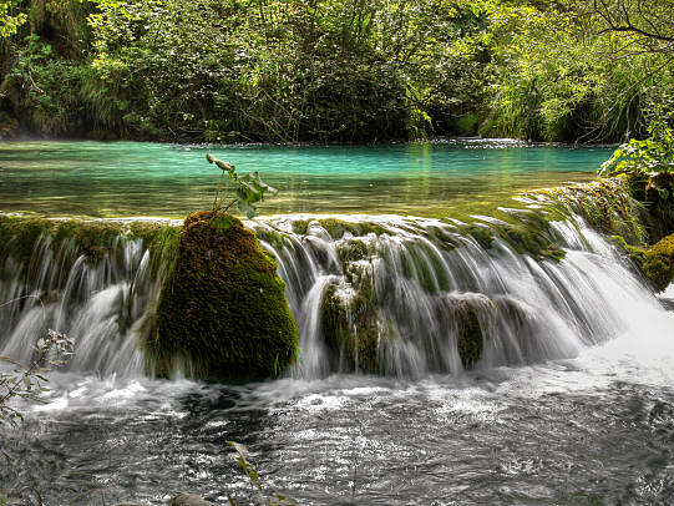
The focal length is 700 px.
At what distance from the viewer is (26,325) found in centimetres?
476

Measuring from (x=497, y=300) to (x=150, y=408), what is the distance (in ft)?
8.51

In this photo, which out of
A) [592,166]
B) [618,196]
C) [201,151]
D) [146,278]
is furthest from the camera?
[201,151]

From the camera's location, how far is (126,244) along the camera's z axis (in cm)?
487

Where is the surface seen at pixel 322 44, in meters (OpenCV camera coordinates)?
(-0.36, -5.06, 16.87)

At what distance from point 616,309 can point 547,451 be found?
2740 millimetres

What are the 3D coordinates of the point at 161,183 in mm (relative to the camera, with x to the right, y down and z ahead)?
(-2059, -811, 8201)

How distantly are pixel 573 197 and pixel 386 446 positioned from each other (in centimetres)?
450

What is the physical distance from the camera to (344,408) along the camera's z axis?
13.4 feet

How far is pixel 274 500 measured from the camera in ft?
9.77

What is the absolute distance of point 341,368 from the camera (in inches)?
183

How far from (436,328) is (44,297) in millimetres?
2726

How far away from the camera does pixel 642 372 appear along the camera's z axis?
15.4 feet

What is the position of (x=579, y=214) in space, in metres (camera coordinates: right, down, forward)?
(2.45, -0.38, 6.96)

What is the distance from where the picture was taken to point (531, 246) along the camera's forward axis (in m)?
5.81

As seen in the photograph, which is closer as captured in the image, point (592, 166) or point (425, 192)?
point (425, 192)

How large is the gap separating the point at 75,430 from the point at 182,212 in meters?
2.53

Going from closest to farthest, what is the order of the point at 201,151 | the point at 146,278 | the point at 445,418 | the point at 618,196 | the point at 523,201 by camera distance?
the point at 445,418, the point at 146,278, the point at 523,201, the point at 618,196, the point at 201,151

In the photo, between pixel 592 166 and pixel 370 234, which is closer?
pixel 370 234

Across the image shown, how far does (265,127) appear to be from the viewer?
17087mm

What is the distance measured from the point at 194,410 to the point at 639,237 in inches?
222

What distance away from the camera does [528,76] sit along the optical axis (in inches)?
711

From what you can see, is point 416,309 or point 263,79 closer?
point 416,309
